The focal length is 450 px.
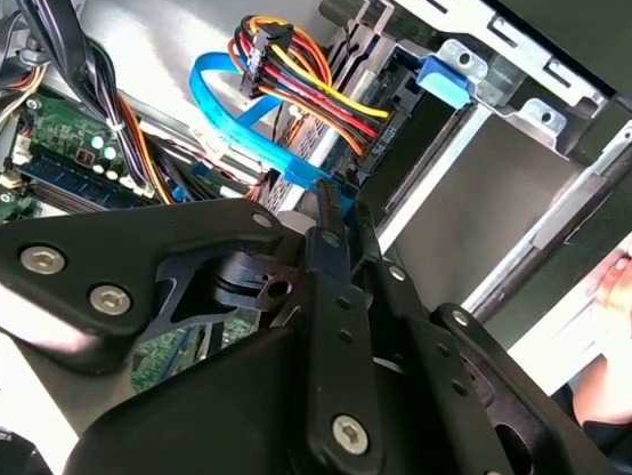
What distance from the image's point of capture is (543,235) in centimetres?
16.3

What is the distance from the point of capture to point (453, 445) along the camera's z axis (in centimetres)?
7.2

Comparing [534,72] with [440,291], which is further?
[440,291]

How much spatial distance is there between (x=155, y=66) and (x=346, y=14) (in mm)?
200

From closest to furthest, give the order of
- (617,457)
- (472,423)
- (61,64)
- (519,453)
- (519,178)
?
(472,423) → (519,453) → (61,64) → (519,178) → (617,457)

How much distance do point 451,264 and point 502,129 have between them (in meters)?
0.08

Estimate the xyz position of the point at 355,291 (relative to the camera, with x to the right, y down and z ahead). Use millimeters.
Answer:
(9, 12, 102)

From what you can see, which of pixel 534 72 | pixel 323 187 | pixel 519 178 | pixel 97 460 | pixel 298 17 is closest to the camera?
pixel 97 460

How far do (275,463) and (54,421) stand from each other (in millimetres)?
33

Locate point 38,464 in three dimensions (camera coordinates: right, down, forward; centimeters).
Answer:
(-19.7, 16.1, 31.0)

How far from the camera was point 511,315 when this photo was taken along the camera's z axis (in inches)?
6.79

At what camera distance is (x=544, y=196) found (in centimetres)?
18.8

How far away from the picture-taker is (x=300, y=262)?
0.12 m

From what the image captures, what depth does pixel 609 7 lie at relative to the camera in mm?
123

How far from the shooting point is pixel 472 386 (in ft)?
0.29

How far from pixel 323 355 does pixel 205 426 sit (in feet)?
0.07

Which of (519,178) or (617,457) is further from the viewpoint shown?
(617,457)

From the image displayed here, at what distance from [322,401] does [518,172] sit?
18.4 centimetres

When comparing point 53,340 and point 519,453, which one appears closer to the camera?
point 53,340

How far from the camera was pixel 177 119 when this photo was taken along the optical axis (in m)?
0.30

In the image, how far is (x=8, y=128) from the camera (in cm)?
28.3

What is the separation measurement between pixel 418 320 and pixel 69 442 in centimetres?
7.2

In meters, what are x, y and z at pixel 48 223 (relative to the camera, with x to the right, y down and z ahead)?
(-0.047, -0.003, 0.078)
